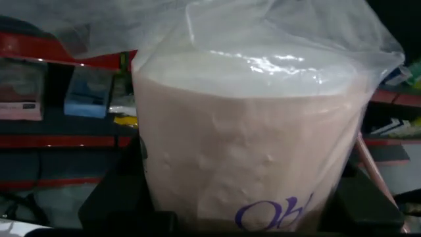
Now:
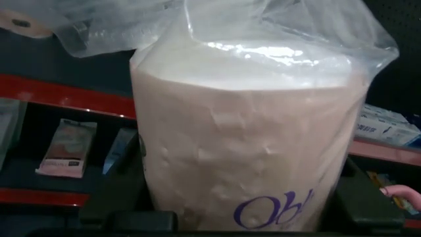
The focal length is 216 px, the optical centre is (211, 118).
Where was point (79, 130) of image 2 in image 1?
[26, 68]
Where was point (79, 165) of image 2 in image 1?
[35, 108]
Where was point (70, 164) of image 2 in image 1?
[24, 107]
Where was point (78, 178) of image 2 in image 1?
[38, 121]
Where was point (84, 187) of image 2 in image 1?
[46, 129]
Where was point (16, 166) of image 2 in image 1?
out of view
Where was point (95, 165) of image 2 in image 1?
[54, 106]
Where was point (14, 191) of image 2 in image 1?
out of view
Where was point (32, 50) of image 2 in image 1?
out of view
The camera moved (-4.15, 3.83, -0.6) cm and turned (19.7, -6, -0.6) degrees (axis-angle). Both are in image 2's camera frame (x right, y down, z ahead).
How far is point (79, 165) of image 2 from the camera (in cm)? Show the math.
Same point in image 1: (35, 108)
Lens distortion: small
With the camera's turn undone = (35, 108) rotated by (-19.7, 6, 0.6) degrees = (63, 180)
Parallax in x = 63 - 79 = -16 px
Pixels from centre = 63 - 211 = -148 px
Depth = (focal length · move right - pixels from centre · move ahead) / parallax = (216 · (-4.15) - (-148) · (-0.6)) / (-16) = (-896.4 - 88.8) / (-16) = -985.2 / (-16) = 61.6 cm
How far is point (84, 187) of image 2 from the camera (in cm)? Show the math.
Same point in image 1: (46, 129)
Lens distortion: small
With the camera's turn undone = (46, 129) rotated by (-19.7, 6, 0.6) degrees = (68, 203)
Parallax in x = 68 - 84 = -16 px
Pixels from centre = 68 - 211 = -143 px
Depth = (focal length · move right - pixels from centre · move ahead) / parallax = (216 · (-4.15) - (-143) · (-0.6)) / (-16) = (-896.4 - 85.8) / (-16) = -982.2 / (-16) = 61.4 cm
